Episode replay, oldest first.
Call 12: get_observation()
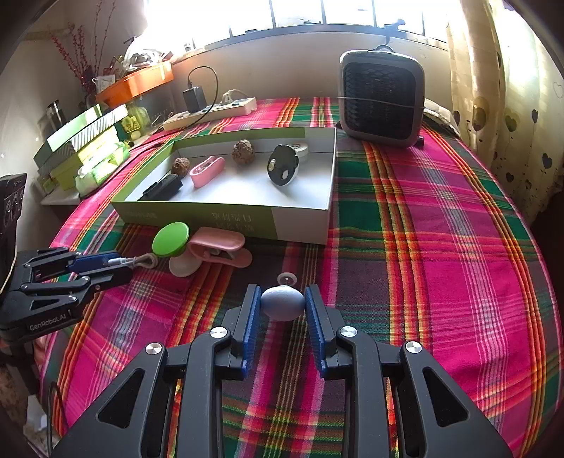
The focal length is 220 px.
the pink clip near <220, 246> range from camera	14.5 cm
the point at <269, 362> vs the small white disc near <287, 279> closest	The point at <269, 362>
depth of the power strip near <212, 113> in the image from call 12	43.3 cm
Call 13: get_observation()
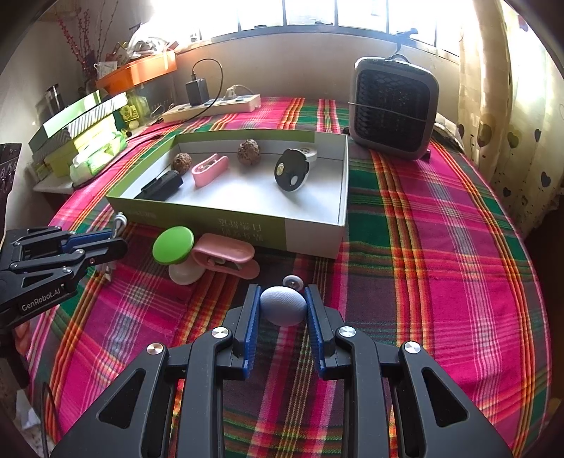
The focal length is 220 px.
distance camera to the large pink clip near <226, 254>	13.9 cm
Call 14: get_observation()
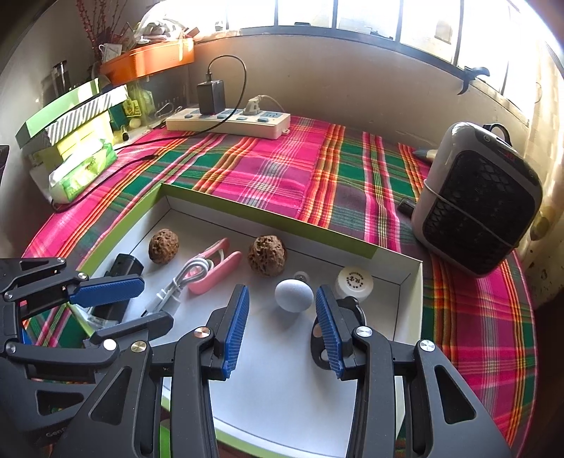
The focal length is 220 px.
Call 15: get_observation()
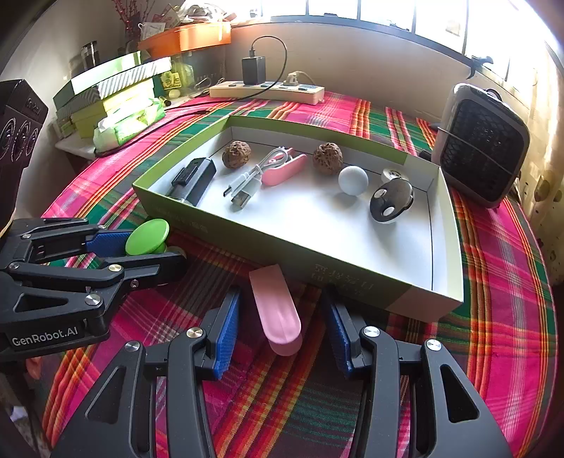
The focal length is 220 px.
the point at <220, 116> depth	31.6 cm
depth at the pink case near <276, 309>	10.0 cm
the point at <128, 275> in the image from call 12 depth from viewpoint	15.6 cm
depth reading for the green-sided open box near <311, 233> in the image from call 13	14.1 cm
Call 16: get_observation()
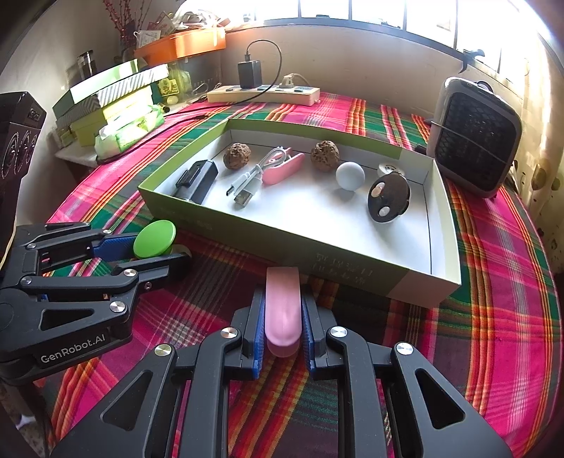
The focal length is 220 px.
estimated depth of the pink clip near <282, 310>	9.9 cm
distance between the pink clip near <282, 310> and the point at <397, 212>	11.2 cm
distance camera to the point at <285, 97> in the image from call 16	36.8 cm
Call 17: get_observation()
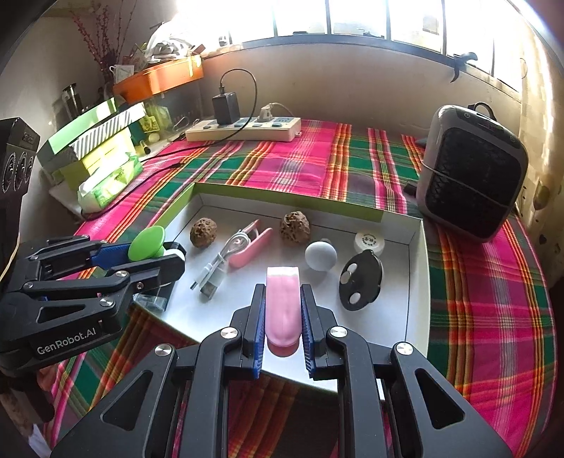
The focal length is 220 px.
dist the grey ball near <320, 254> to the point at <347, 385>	11.8 cm
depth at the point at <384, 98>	39.4 cm
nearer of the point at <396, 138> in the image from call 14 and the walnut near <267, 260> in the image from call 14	The walnut near <267, 260> in the image from call 14
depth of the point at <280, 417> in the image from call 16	8.5 cm
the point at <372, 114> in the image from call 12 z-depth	23.2 cm
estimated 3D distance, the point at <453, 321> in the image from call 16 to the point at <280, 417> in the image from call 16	12.9 cm
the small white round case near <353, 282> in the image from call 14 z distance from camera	14.1 cm
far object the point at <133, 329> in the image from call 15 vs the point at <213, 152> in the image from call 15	The point at <213, 152> in the image from call 15
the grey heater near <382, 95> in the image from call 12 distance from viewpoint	20.6 cm
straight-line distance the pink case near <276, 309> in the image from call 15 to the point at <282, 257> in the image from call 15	3.1 cm
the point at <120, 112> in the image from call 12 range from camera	40.8 cm
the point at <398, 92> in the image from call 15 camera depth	39.9 cm
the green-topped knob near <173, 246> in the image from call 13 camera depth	13.7 cm
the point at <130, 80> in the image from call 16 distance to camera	28.7 cm
